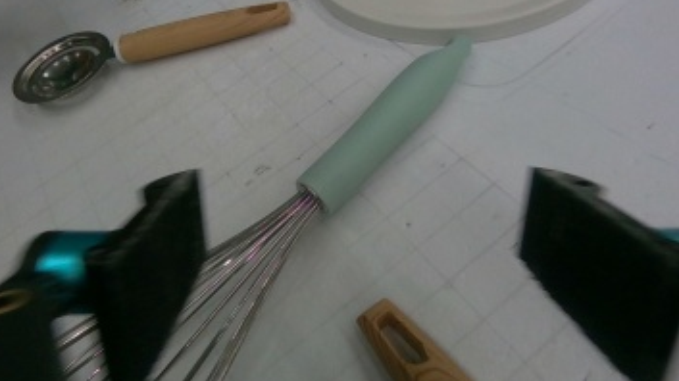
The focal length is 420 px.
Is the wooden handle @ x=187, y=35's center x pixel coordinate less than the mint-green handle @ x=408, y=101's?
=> Yes.
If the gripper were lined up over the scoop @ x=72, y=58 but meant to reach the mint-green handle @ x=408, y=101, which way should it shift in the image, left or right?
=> Right.
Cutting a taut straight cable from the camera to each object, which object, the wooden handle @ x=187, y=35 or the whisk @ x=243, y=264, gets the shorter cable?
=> The whisk.
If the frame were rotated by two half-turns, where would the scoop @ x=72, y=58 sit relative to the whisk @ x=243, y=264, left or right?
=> Left.
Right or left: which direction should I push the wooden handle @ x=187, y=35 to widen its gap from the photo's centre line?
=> Left.
